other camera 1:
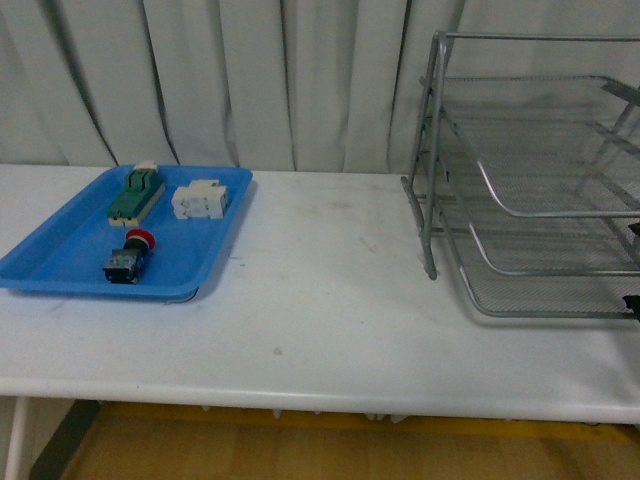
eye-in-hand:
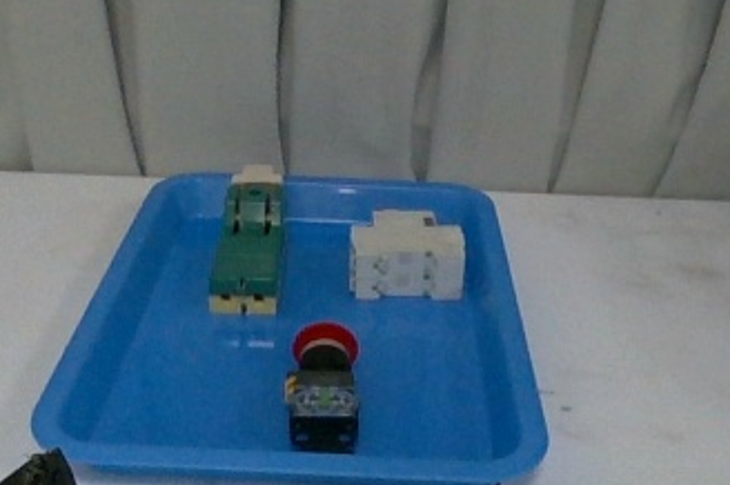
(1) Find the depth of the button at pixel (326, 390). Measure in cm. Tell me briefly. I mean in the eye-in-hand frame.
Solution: 47.1 centimetres, roughly.
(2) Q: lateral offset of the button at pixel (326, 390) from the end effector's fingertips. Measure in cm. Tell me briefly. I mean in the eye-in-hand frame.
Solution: Probably 1.6 centimetres left.
